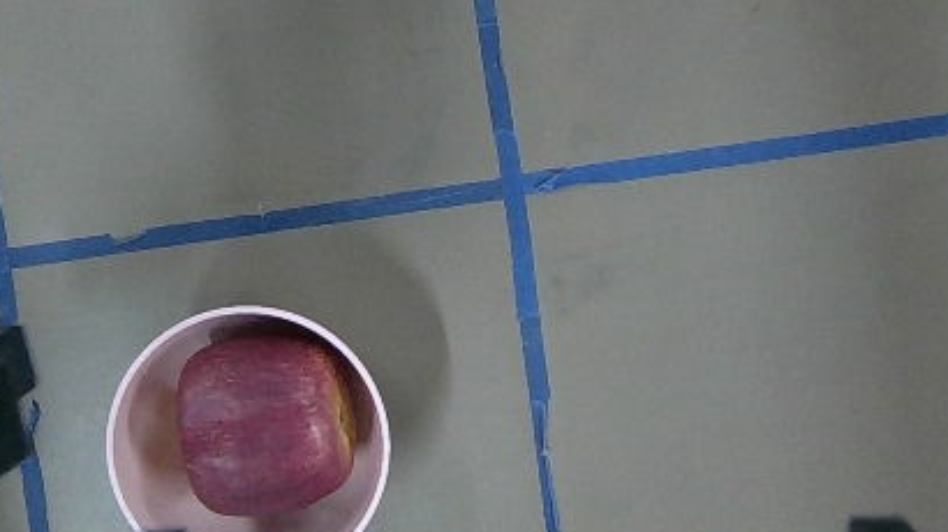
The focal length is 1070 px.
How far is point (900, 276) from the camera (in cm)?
50.1
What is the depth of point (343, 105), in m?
0.502
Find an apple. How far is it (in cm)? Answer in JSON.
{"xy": [267, 419], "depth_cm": 43.7}
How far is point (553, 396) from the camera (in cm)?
50.6
